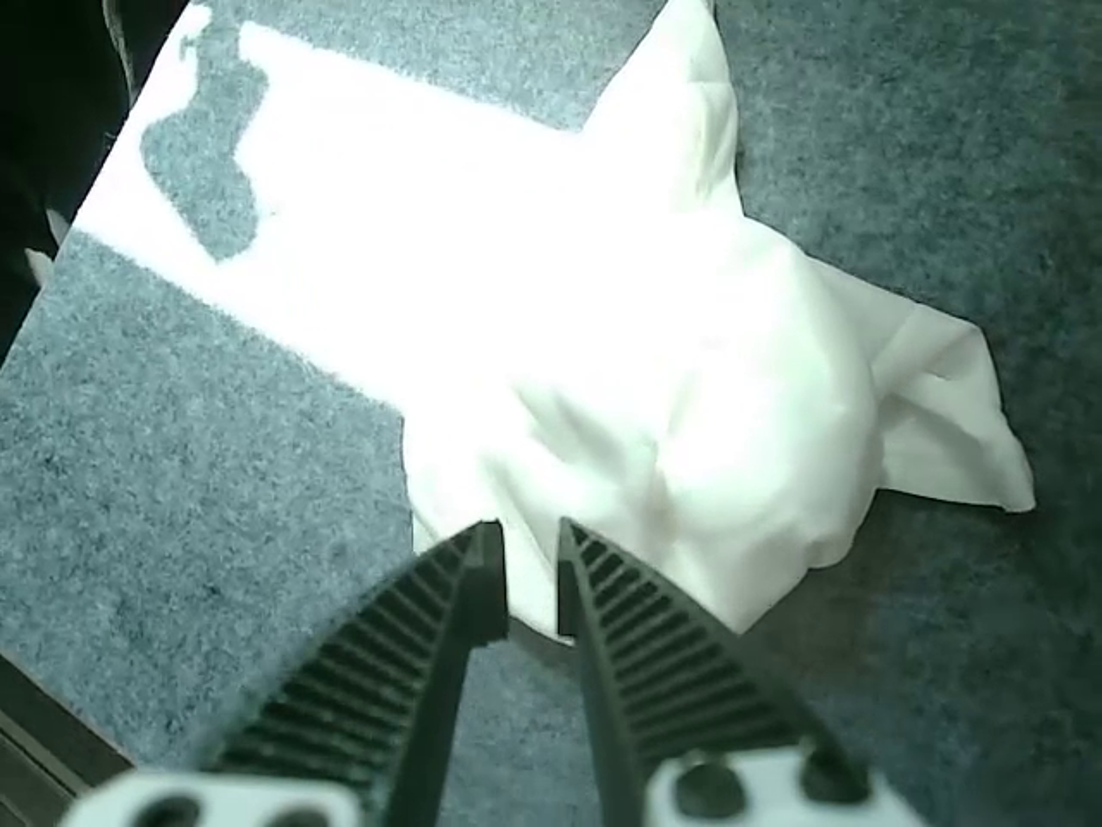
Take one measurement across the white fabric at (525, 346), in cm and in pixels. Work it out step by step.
True size ≈ 17.4 cm
Opposite edges: (407, 472), (735, 124)
Apparent size = √((735 - 407)² + (472 - 124)²) = 478 px
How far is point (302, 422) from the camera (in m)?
0.324
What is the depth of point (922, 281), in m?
0.264
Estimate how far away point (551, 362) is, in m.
0.225
